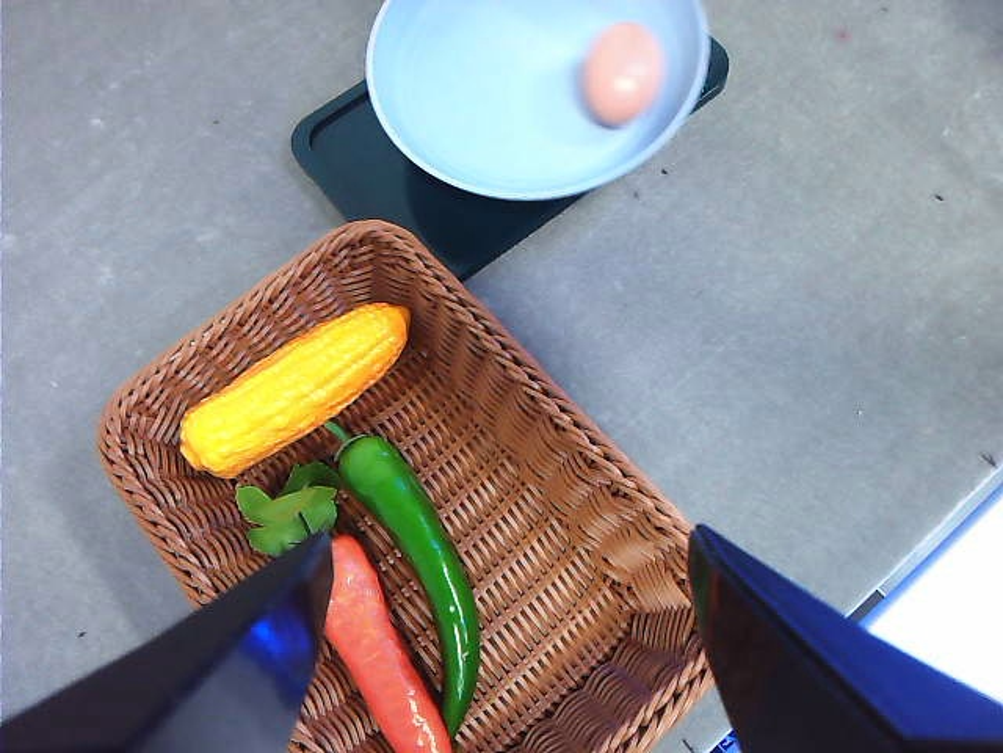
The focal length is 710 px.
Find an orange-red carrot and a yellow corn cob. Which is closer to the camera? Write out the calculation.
Orange-red carrot: at (378, 658), depth ≈ 33.7 cm
Yellow corn cob: at (295, 391), depth ≈ 37.3 cm
Compare the depths: 33.7 < 37.3
Closer to the camera: orange-red carrot
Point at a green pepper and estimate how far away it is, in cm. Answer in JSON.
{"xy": [414, 542], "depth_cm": 35.6}
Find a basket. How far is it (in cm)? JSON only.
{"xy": [535, 471], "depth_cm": 38.3}
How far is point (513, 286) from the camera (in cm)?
44.5
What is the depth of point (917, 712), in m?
0.07
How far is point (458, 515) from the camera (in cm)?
39.0
